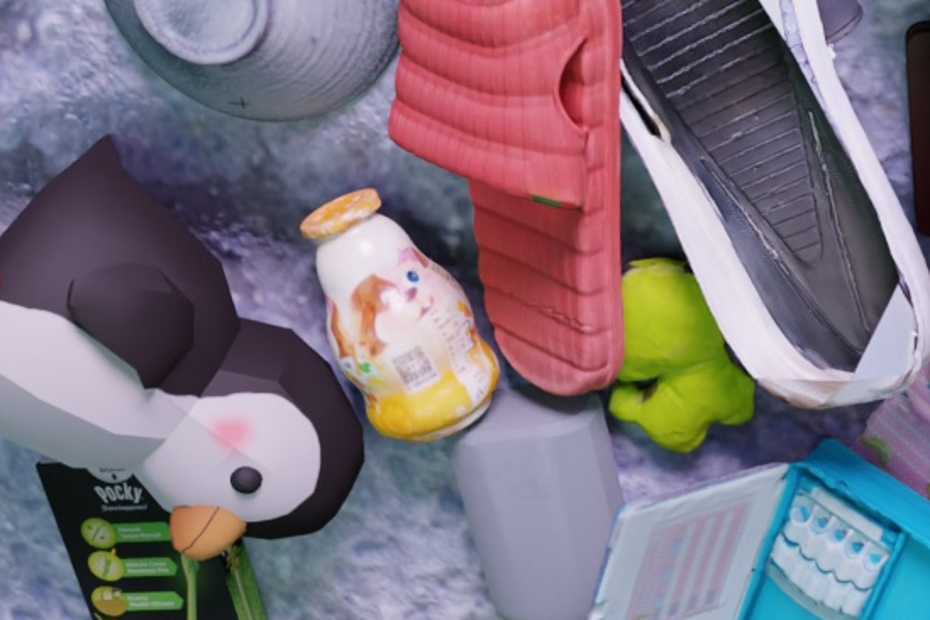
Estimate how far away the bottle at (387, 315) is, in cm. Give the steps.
Endpoints: (338, 197), (456, 433)
True size ≈ 11.5 cm
Size in pixels = √((456 − 338)² + (433 − 197)²) = 264 px
Focal length ≈ 1550 px
Depth = focal length × true size ÷ size in pixels = 1550 × 11.5 ÷ 264 = 67.5 cm
